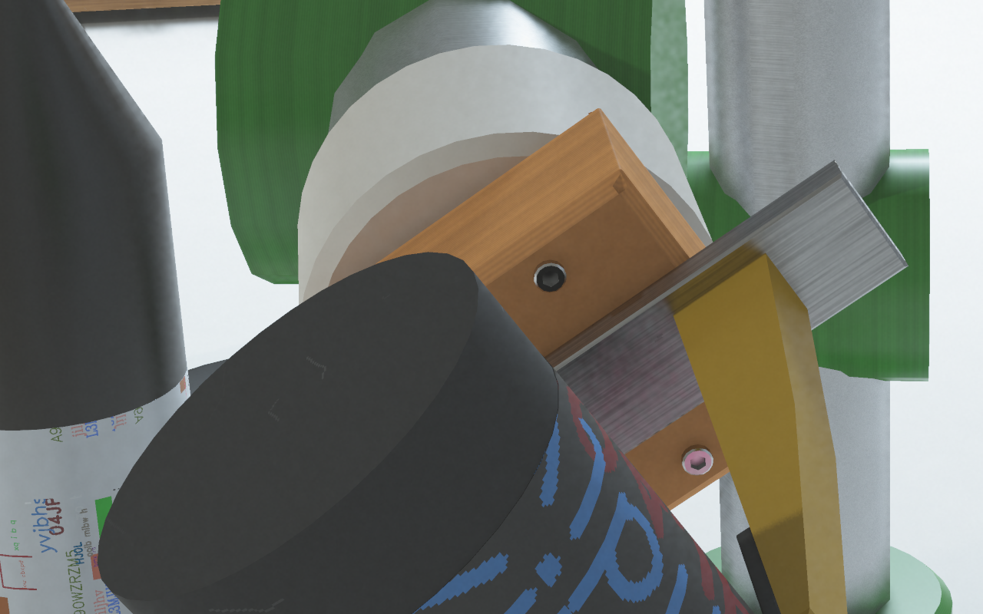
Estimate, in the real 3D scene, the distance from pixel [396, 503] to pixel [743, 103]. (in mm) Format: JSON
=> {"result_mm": 548}
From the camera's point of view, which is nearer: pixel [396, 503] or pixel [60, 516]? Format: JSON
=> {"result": "pixel [396, 503]"}
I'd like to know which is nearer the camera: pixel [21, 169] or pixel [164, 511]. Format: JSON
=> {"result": "pixel [164, 511]"}
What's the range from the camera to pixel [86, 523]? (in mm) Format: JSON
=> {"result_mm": 743}
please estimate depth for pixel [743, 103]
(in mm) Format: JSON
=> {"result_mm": 767}
